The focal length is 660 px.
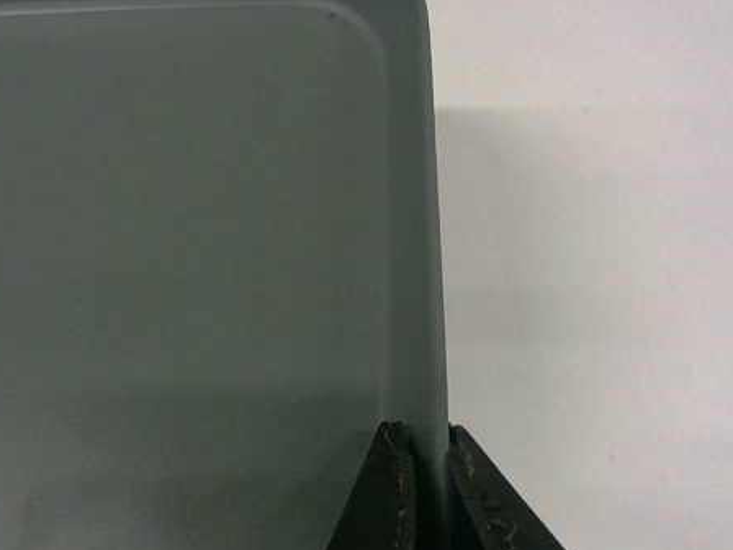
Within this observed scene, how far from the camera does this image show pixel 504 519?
0.077 meters

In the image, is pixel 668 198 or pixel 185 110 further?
pixel 668 198

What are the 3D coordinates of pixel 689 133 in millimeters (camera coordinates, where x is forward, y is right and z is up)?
(226, 110, 48)

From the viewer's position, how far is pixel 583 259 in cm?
20.3

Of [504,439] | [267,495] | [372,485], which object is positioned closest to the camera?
[372,485]

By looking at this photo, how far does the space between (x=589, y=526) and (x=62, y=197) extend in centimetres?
14.7

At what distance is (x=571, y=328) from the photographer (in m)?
0.192

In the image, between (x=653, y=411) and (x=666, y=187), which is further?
(x=666, y=187)

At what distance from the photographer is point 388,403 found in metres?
0.110

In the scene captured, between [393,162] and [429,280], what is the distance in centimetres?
3.6

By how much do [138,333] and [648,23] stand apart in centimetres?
22.9

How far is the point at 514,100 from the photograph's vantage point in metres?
0.235

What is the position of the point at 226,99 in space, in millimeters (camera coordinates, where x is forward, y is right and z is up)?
(144, -31, 38)

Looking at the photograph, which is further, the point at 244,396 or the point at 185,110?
the point at 185,110

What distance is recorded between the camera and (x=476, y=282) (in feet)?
0.655

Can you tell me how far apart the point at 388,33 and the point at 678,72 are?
0.147 meters

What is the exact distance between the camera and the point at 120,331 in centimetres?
11.8

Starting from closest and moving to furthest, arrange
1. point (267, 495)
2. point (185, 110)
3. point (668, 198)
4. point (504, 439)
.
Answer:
point (267, 495) → point (185, 110) → point (504, 439) → point (668, 198)

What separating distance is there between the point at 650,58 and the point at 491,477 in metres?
0.212

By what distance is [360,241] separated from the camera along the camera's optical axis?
12.7 cm

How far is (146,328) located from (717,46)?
0.236m

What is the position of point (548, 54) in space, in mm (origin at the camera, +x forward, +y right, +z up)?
(248, 68, 82)

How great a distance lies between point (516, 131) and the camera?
227mm
